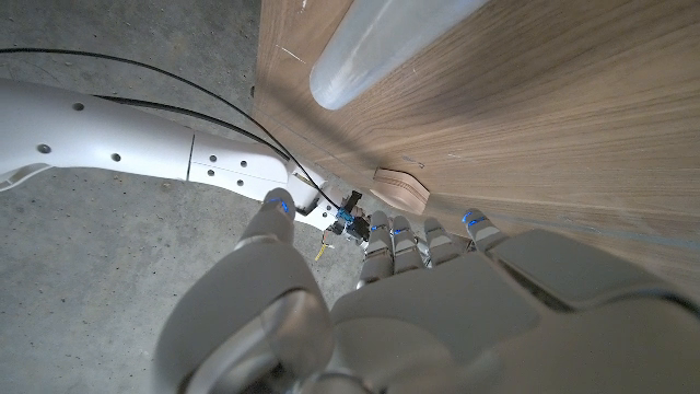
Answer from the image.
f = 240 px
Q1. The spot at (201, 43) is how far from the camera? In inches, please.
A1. 27.9 inches

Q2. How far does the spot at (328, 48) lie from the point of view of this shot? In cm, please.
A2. 19.6 centimetres

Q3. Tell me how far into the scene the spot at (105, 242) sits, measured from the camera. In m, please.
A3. 0.654 metres

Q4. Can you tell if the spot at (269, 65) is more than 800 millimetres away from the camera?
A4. No

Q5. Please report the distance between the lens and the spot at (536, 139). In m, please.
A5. 0.220 metres

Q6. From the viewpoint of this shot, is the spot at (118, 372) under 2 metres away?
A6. Yes

